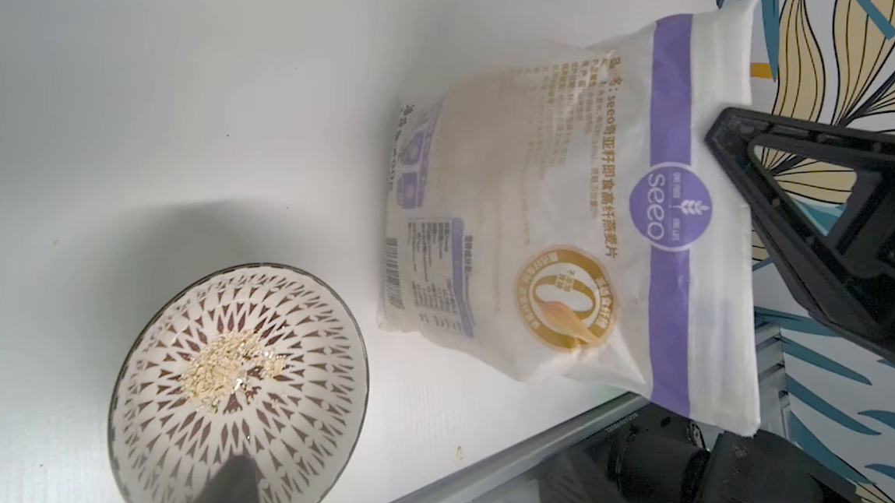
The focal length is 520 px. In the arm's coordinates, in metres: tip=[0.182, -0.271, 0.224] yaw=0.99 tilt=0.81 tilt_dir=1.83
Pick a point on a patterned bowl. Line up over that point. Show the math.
Patterned bowl: at (182, 441)
Going straight down, the gripper lands at: (177, 329)
Offset right in the image ≈ 0.006 m
Offset up in the image ≈ -0.051 m
Image right, in the arm's axes = (cos(yaw), sin(yaw)) = (cos(0.99), sin(0.99)) = (0.549, 0.836)
Image up, in the arm's axes = (-sin(yaw), cos(yaw)) = (-0.836, 0.549)
Move = offset right * image right + offset up * image up = 0.006 * (0.549, 0.836) + (-0.051) * (-0.836, 0.549) = (0.046, -0.023) m
Goal = tip + move = (0.182, -0.271) + (0.046, -0.023) = (0.228, -0.294) m
Length of the move = sqrt(0.046^2 + (-0.023)^2) = 0.051 m
Lined up already (within 0.02 m)? 0.051 >= 0.02, so no
